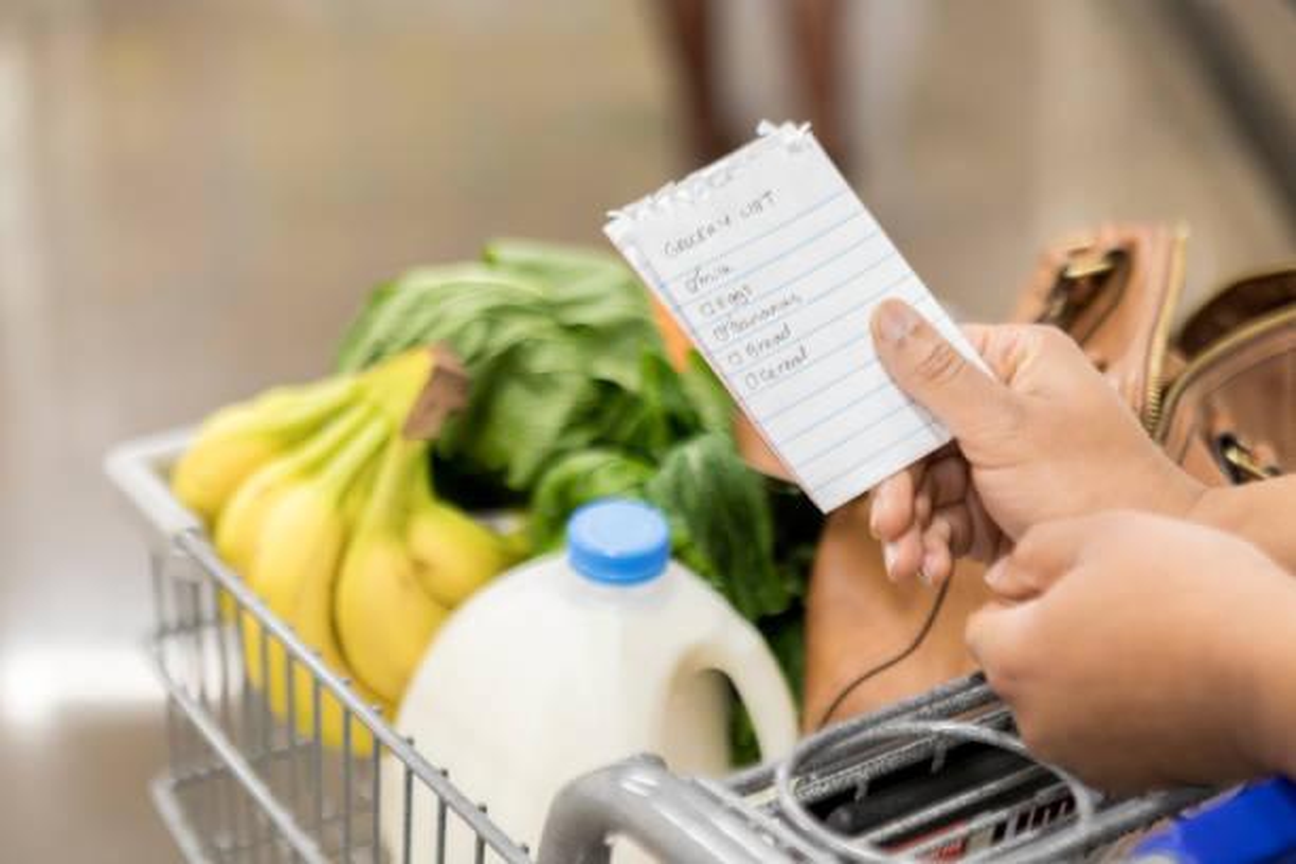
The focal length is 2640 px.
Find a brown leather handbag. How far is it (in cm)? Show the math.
Position in the image: (1157, 382)
Edges: (805, 682), (1292, 267)
Apparent size = sqrt((1292 - 805)^2 + (682 - 267)^2) = 640 px
Actual size ≈ 31.4 cm
Depth = focal length * actual size / apparent size = 2640 * 31.4 / 640 = 129.5 cm
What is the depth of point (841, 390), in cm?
110.8
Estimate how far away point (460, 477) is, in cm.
140.9
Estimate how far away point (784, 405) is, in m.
1.097
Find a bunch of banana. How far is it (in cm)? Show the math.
Position in the image: (337, 536)
Edges: (308, 388), (367, 752)
Apparent size = sqrt((367 - 308)^2 + (752 - 388)^2) = 369 px
Actual size ≈ 18.6 cm
Depth = focal length * actual size / apparent size = 2640 * 18.6 / 369 = 133.1 cm
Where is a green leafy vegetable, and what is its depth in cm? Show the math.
Position in the image: (596, 418)
Edges: (405, 274), (803, 587)
Apparent size = sqrt((803 - 405)^2 + (587 - 274)^2) = 506 px
Actual size ≈ 26.1 cm
Depth = focal length * actual size / apparent size = 2640 * 26.1 / 506 = 136.2 cm
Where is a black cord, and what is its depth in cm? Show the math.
Position in the image: (892, 659)
Edges: (816, 729), (951, 579)
Apparent size = sqrt((951 - 816)^2 + (729 - 579)^2) = 202 px
Actual size ≈ 9.5 cm
Depth = focal length * actual size / apparent size = 2640 * 9.5 / 202 = 124.2 cm
